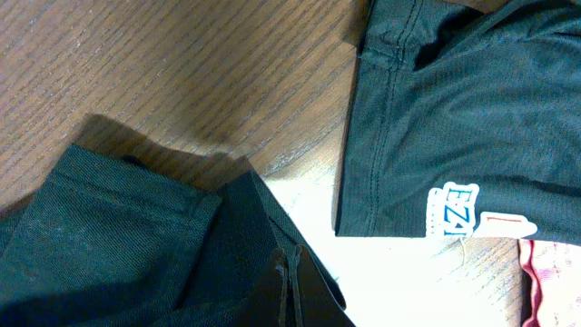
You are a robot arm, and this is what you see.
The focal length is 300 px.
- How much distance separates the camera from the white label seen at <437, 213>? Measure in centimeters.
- About 15.8 cm
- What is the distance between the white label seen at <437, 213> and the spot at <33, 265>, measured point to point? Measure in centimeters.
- About 21.3 cm
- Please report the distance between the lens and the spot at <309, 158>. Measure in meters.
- About 0.153 m
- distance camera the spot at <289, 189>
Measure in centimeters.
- About 15.6 cm
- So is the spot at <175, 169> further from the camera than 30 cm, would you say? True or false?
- False
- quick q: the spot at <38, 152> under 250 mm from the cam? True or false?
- True
